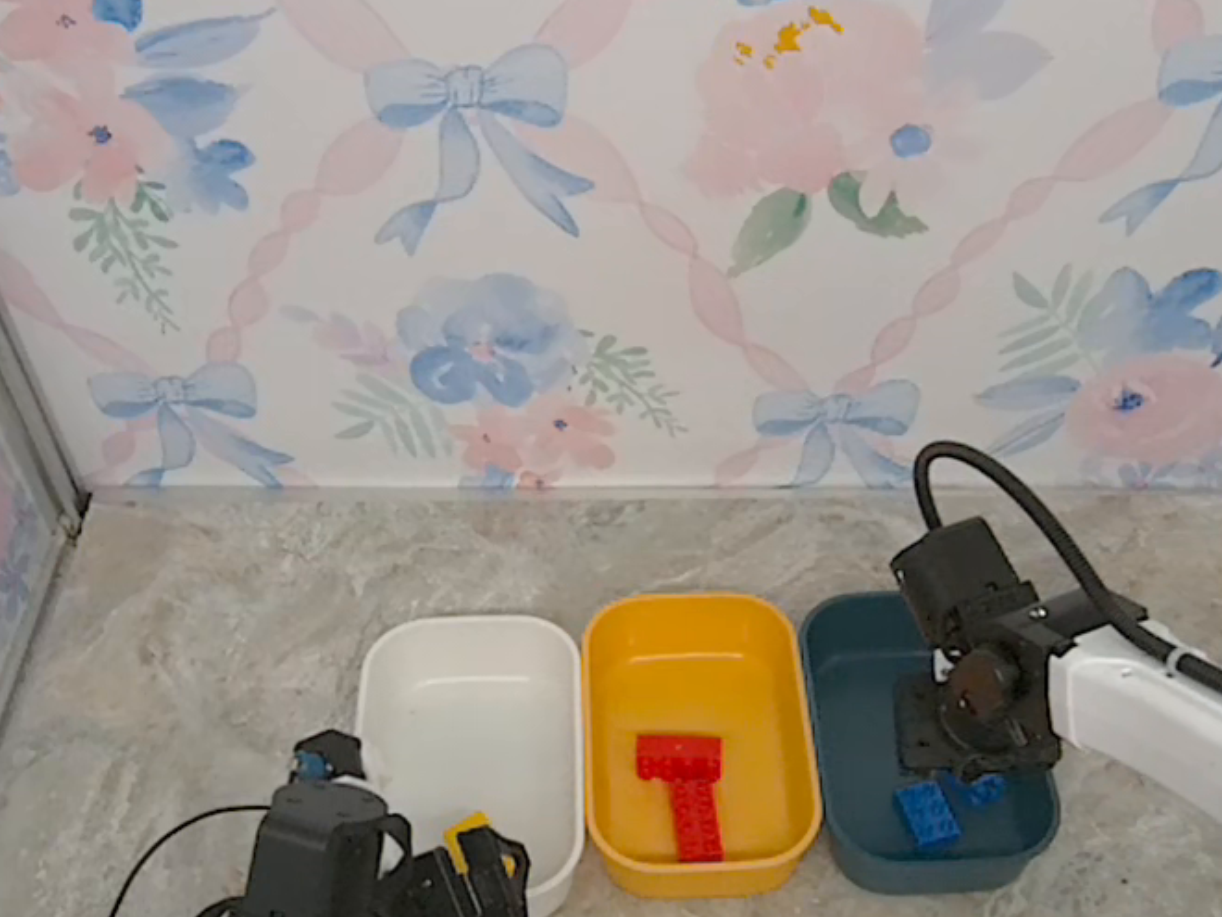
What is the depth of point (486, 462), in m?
1.243
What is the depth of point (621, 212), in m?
1.052
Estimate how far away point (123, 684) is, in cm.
110.1
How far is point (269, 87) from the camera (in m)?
0.978
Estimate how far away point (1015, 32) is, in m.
0.947
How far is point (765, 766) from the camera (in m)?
1.049
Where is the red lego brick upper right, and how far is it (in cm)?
(660, 756), 102.2 cm
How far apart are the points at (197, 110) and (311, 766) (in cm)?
51.4
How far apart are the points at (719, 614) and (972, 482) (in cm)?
33.5
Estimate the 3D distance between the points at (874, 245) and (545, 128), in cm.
26.8
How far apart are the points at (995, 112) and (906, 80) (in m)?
0.072
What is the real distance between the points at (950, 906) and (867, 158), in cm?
55.0
